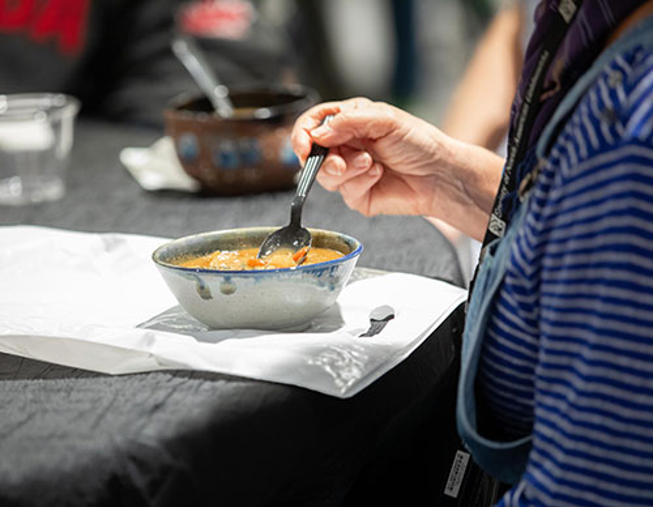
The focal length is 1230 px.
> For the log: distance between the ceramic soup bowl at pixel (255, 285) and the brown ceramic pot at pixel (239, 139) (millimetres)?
412
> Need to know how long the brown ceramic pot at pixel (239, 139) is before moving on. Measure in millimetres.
150
